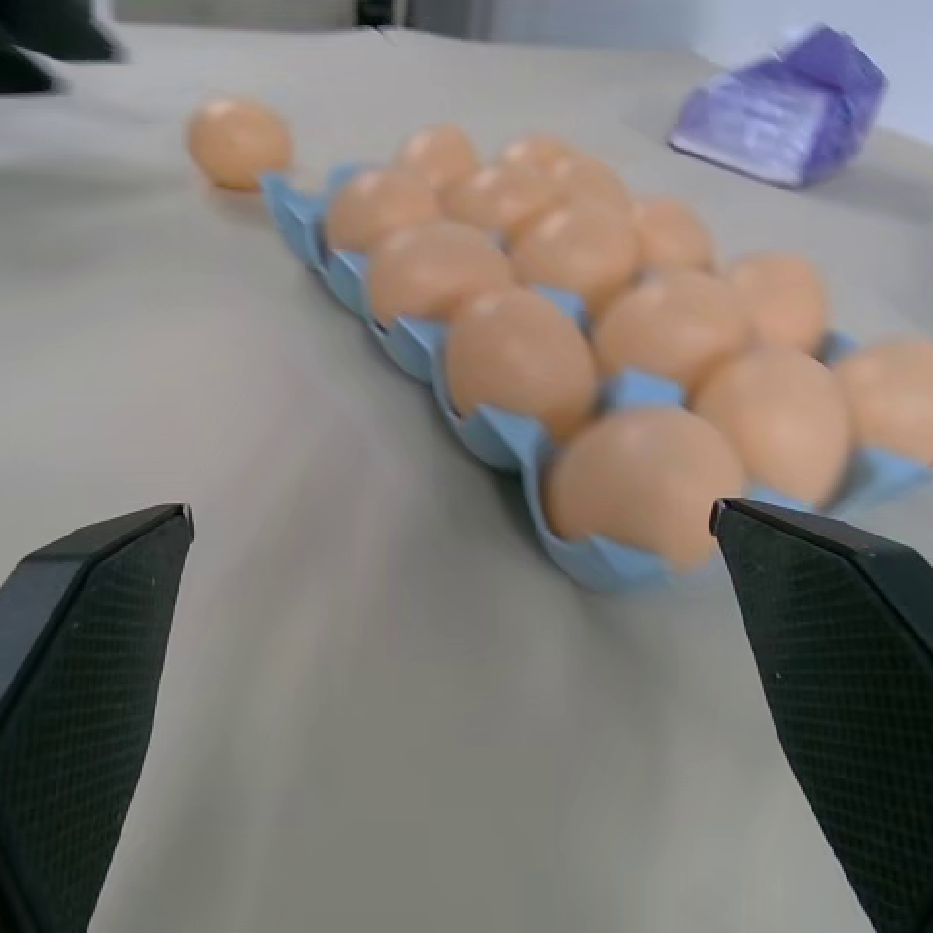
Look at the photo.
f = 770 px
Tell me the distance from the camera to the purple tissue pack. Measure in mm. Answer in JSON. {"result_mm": 512}
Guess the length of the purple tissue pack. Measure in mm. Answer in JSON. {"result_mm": 139}
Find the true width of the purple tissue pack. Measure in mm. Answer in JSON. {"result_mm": 89}
